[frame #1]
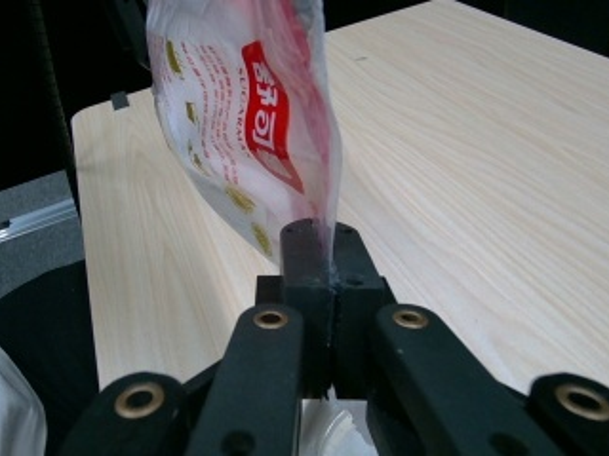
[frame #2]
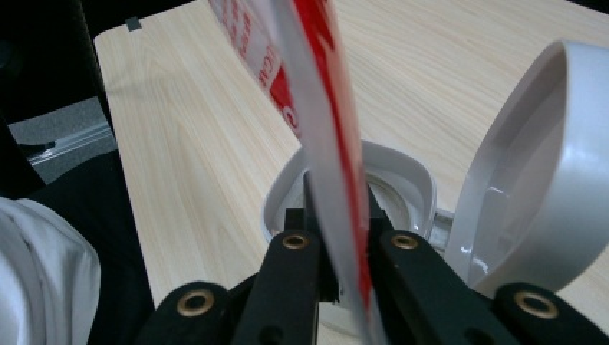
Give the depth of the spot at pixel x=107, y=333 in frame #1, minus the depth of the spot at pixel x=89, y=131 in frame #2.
-974 millimetres

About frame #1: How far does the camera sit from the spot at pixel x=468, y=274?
303 millimetres

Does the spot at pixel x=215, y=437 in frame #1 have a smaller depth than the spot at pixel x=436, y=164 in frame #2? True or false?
true

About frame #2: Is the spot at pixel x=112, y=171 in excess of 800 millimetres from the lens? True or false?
false

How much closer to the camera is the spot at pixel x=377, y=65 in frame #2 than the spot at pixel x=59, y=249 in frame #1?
814 millimetres

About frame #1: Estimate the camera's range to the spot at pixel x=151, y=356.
278 millimetres

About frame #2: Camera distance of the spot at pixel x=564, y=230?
69 millimetres

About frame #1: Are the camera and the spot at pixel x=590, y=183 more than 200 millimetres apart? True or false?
true

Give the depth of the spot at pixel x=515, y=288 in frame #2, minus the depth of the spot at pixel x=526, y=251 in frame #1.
-254 millimetres

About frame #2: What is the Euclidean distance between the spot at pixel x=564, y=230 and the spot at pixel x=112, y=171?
472 millimetres

